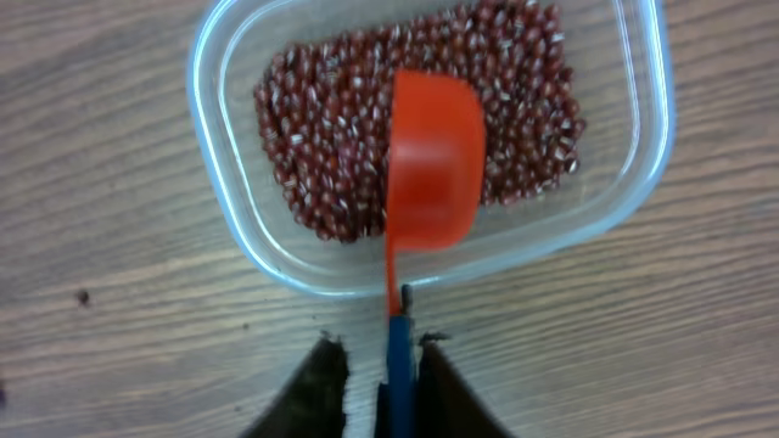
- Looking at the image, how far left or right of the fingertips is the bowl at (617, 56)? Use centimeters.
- Right by 11.8 cm
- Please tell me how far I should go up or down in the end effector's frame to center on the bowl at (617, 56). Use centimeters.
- Up by 6.3 cm
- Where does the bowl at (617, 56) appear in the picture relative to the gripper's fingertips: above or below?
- Above
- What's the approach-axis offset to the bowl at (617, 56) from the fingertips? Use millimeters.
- 147 mm
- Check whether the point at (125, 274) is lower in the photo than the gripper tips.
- No
